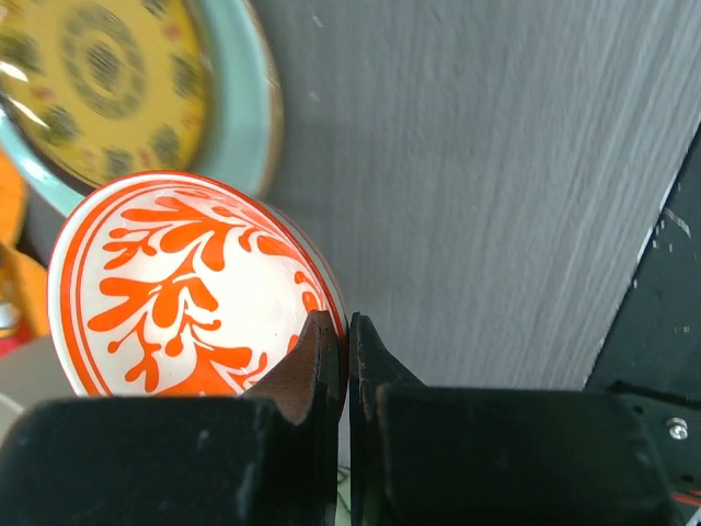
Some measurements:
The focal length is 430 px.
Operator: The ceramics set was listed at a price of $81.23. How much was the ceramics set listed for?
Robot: The ceramics set was listed for $81.23.
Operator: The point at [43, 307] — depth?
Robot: The point at [43, 307] sits about 388 millimetres away.
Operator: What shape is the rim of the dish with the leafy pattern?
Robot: Its rim is round.
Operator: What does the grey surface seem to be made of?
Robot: Wood or wood-look laminate
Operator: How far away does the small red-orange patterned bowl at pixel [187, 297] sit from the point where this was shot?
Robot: Somewhere near 175 millimetres.
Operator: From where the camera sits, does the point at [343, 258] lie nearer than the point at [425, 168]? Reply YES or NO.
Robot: NO
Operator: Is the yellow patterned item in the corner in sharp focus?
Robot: No, it's somewhat blurry
